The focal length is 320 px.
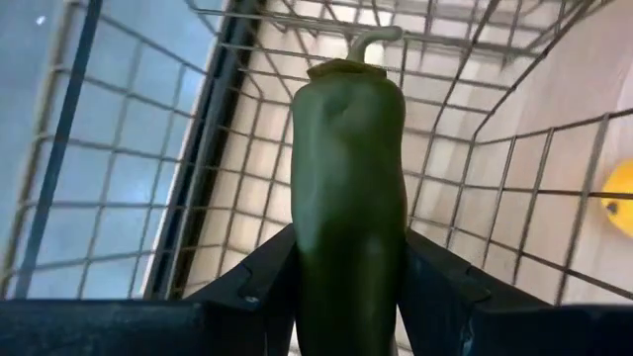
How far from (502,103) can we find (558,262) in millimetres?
105

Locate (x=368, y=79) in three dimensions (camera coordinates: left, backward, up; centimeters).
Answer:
(-1.3, -8.4, 2.7)

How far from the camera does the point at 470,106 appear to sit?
0.211 meters

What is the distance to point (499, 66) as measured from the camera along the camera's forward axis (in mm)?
208

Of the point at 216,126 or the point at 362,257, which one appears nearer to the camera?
the point at 362,257

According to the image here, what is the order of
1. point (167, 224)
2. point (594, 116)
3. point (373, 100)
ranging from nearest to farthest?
point (373, 100), point (594, 116), point (167, 224)

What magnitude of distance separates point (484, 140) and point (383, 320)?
0.165 meters

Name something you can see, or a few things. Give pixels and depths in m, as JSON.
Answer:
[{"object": "long dark-green vegetable", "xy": [346, 188], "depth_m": 0.082}]

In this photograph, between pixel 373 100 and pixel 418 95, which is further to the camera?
pixel 418 95

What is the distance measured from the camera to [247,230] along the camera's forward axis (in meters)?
0.244

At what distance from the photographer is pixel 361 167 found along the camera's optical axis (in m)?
0.082

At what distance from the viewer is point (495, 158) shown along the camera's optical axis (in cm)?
20.6

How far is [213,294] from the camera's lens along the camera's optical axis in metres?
0.060

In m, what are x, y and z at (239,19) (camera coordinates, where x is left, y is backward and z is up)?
(0.059, -0.235, 0.120)

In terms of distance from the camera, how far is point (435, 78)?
215 mm

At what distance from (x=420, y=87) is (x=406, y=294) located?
16.9 centimetres

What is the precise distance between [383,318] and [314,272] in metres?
0.023

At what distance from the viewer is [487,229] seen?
205 millimetres
